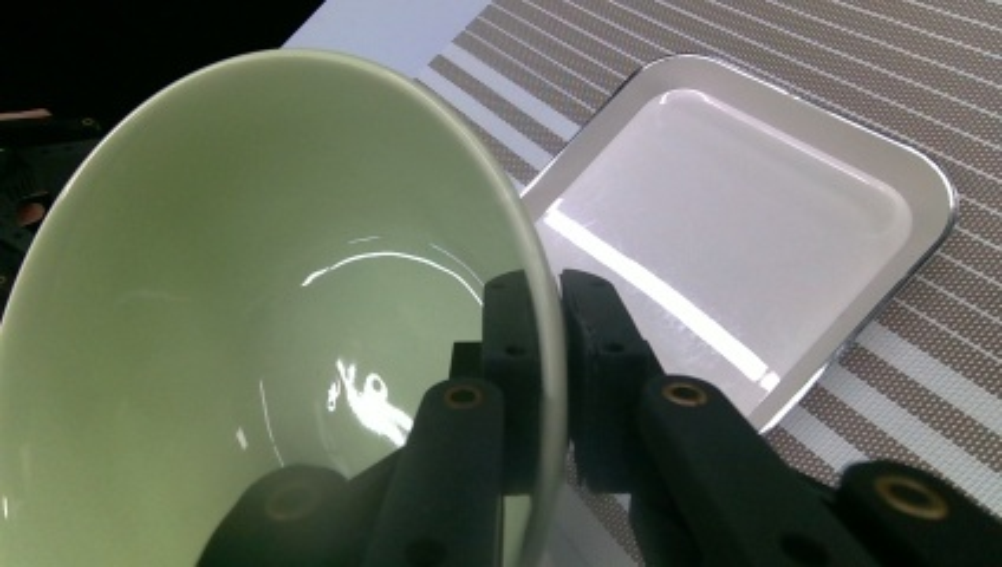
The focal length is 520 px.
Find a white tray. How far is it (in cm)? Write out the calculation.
Location: (757, 218)
Opposite edges: (612, 97), (861, 323)
Apparent size = sqrt((861 - 612)^2 + (323 - 97)^2) = 336 px
Physical size ≈ 15.3 cm
Depth = focal length * physical size / apparent size = 520 * 15.3 / 336 = 23.7 cm
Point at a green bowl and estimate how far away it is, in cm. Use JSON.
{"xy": [287, 223], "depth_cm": 17.7}
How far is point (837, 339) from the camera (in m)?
0.196
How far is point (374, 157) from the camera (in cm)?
15.1
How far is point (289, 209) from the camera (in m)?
0.174
